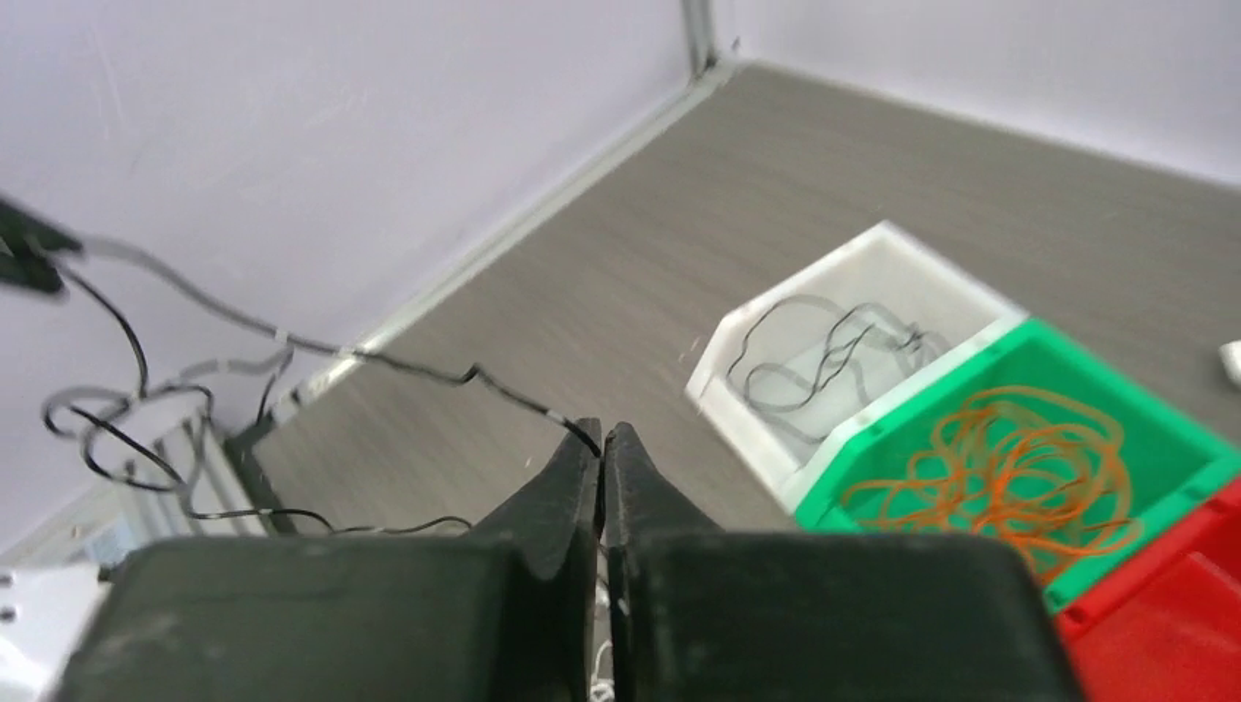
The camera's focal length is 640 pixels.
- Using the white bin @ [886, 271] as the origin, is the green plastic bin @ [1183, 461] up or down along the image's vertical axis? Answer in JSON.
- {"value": "down"}
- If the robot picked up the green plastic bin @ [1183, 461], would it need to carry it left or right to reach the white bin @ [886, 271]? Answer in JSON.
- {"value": "left"}
